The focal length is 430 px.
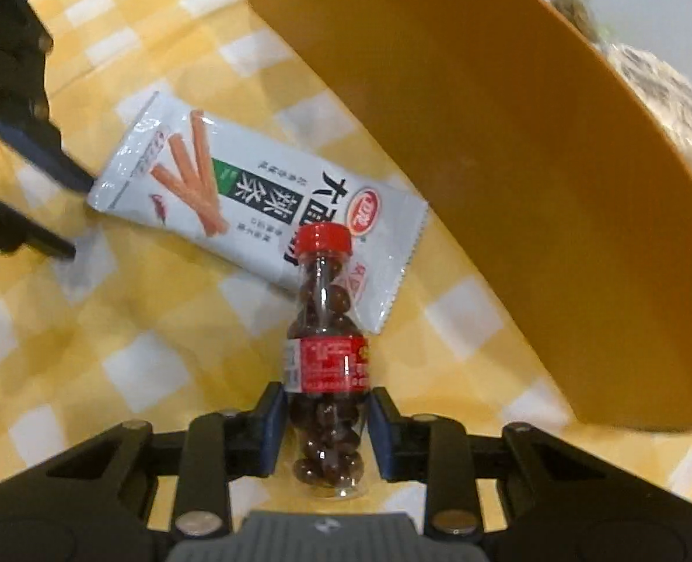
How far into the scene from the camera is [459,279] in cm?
17.9

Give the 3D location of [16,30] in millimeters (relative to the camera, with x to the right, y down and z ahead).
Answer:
(-116, -92, 103)

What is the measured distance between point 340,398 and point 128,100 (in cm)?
17.2

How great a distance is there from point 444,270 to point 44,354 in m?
0.17

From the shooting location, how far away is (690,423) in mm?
106

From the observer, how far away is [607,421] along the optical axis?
150mm

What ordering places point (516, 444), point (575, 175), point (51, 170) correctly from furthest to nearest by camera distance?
point (51, 170), point (575, 175), point (516, 444)

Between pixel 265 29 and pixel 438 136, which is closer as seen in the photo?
pixel 438 136

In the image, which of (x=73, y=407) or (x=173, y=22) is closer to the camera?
(x=73, y=407)

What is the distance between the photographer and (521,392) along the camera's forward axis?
0.17 metres

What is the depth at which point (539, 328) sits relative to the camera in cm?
16.2

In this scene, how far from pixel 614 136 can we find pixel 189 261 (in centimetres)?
15.3

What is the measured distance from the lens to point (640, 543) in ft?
0.14

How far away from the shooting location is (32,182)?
0.17 metres

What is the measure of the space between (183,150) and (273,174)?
0.139 feet

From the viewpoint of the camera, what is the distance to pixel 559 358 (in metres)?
0.16

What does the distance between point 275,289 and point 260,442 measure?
0.259 feet

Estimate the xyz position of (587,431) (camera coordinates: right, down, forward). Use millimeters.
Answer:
(110, 67, 168)

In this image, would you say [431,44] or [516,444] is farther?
[431,44]

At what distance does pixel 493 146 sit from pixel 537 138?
0.02 meters

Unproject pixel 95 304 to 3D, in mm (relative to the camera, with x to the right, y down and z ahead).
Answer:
(-102, 9, 158)

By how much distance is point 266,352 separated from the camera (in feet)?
0.53

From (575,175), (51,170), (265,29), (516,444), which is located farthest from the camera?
(265,29)
